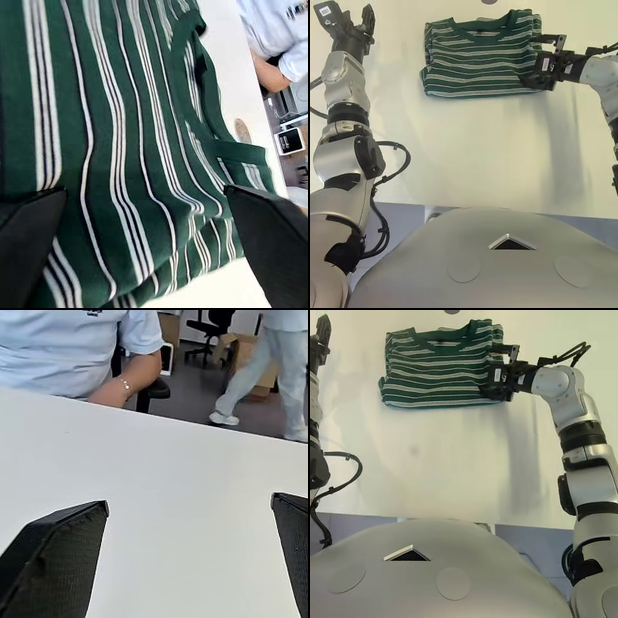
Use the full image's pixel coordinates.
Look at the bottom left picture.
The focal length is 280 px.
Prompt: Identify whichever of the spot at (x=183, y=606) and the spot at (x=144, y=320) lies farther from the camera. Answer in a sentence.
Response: Of the spot at (x=183, y=606) and the spot at (x=144, y=320), the one sitting further away is the spot at (x=144, y=320).

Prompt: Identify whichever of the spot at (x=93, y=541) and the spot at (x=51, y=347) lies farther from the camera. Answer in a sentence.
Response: Of the spot at (x=93, y=541) and the spot at (x=51, y=347), the one sitting further away is the spot at (x=51, y=347).

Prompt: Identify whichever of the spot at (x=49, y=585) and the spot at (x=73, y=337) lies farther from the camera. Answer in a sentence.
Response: Of the spot at (x=49, y=585) and the spot at (x=73, y=337), the one sitting further away is the spot at (x=73, y=337).

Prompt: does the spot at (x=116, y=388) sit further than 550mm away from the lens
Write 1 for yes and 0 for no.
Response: 1

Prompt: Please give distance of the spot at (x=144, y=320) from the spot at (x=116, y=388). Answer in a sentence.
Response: From the spot at (x=144, y=320) to the spot at (x=116, y=388) it is 191mm.

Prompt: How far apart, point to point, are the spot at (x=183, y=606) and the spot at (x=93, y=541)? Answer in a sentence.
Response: A string stretched from the spot at (x=183, y=606) to the spot at (x=93, y=541) would measure 123mm.

